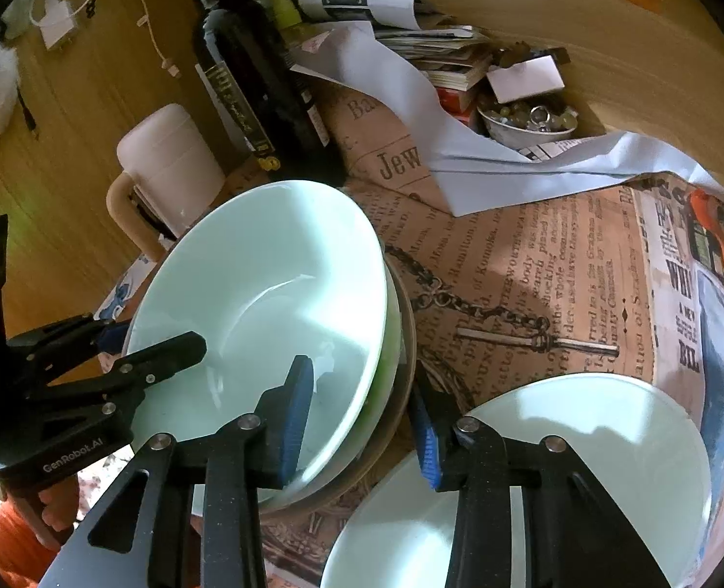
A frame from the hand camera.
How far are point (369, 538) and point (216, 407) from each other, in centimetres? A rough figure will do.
~11 centimetres
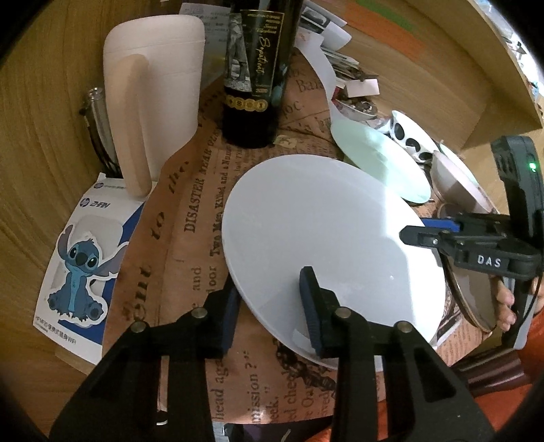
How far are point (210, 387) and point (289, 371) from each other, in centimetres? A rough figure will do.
~5 centimetres
